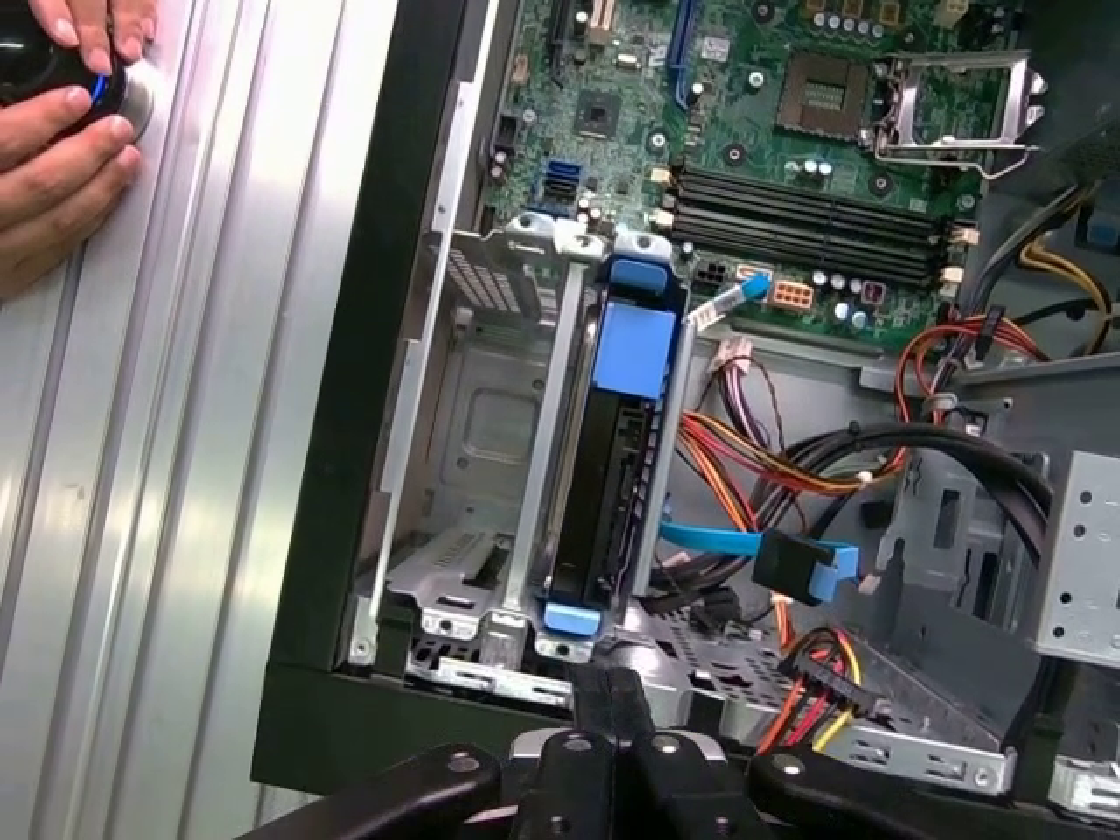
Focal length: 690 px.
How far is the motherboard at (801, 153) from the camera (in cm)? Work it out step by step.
Physical span ≈ 24.8 cm
Edges: (500, 108), (985, 181)
Span in pixels = sqrt((985 - 500)^2 + (181 - 108)^2) = 490 px
Distance = focal length * physical span / span in pixels = 690 * 24.8 / 490 = 34.9 cm
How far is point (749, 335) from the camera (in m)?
0.361
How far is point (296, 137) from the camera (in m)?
0.372
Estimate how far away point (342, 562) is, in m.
0.195
